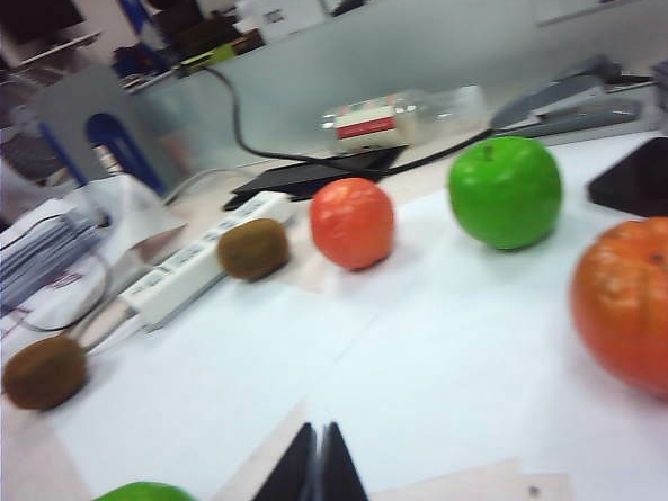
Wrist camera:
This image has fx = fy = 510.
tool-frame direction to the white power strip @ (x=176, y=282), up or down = down
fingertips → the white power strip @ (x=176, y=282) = 17.7 inches
